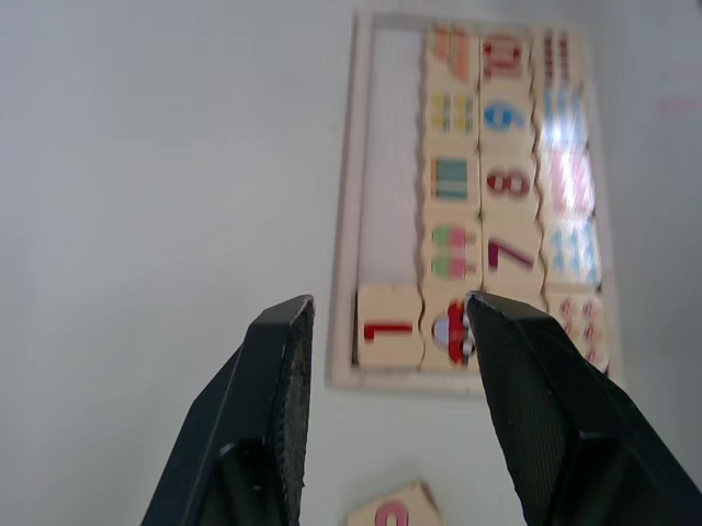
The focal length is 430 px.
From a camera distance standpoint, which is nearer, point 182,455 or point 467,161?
point 182,455

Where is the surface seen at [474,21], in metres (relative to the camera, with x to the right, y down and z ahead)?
(0.068, -0.133, 0.236)

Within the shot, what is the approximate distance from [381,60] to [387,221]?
0.091 metres

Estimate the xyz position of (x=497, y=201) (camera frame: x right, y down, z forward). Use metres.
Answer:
(0.070, -0.029, 0.205)

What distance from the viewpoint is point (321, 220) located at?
0.201m

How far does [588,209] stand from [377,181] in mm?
103

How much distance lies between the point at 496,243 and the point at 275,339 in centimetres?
15.2

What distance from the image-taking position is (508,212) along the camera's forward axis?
20.4cm

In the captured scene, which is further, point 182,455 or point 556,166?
point 556,166

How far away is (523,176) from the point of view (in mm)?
210

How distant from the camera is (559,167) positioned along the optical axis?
0.695ft

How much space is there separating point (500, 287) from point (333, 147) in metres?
0.103

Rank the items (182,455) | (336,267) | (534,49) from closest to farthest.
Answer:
(182,455) < (336,267) < (534,49)

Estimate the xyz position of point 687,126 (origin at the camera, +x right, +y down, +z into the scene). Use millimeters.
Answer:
(180, -73, 228)

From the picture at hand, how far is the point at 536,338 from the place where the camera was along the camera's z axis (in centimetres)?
7.1

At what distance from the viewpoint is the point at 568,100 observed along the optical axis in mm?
224

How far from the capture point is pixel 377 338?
185 millimetres

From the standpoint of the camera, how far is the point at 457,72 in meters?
0.225

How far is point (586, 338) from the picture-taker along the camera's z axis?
0.627ft

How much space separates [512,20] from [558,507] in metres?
0.252

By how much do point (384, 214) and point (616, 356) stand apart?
4.83 inches

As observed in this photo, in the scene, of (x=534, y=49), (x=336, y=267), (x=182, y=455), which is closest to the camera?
(x=182, y=455)

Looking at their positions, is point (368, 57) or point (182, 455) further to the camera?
point (368, 57)
